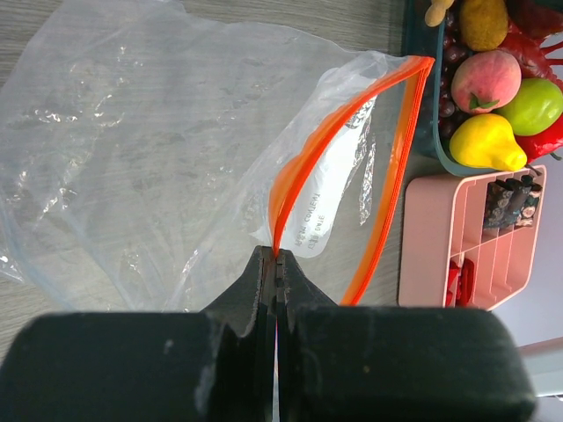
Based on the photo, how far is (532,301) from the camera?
2.332ft

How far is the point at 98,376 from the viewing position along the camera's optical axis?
0.030m

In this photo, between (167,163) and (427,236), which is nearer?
(167,163)

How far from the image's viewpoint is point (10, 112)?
0.242 metres

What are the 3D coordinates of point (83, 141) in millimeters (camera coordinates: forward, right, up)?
(270, -157, 57)

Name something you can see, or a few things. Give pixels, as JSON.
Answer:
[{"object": "clear zip-top bag", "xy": [158, 149]}]

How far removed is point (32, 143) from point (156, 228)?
0.114m

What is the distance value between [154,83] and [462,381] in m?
0.316

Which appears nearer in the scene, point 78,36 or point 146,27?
point 78,36

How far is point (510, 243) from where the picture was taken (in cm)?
62.8

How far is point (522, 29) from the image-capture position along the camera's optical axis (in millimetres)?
417

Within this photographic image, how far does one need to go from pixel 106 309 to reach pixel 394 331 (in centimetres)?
32.7

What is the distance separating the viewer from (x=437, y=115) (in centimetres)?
40.5

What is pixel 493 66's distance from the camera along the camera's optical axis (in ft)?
1.280

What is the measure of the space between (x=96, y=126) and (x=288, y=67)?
19.8cm

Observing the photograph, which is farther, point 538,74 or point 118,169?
point 538,74

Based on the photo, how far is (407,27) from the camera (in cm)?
44.3

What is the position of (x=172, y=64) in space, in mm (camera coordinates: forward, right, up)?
(298, -95, 129)
